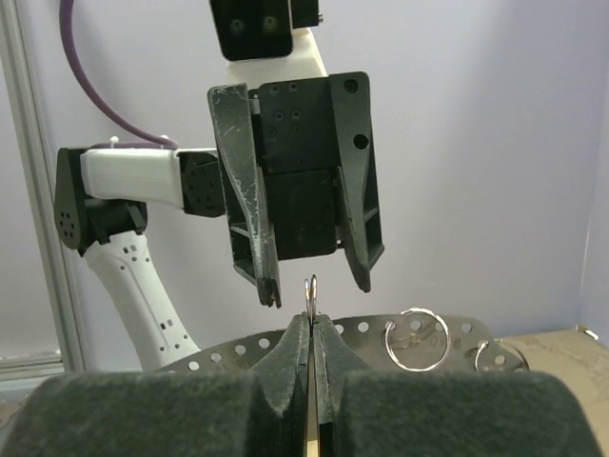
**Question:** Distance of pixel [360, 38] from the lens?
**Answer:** 71.9 centimetres

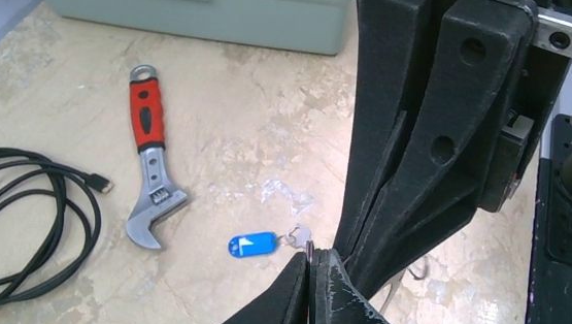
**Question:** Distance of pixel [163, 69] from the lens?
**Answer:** 59.7 centimetres

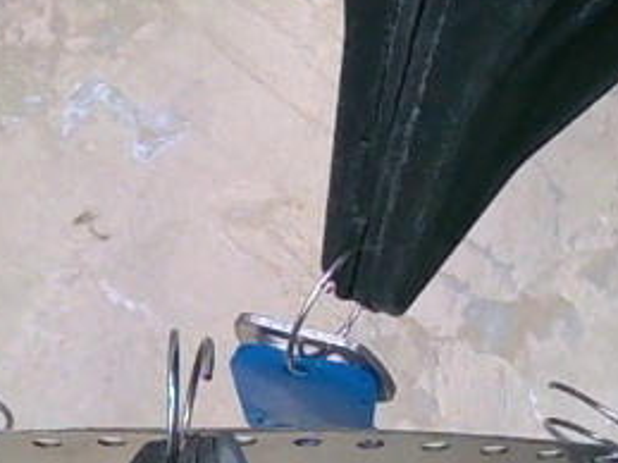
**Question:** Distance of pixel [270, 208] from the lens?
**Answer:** 44.1 centimetres

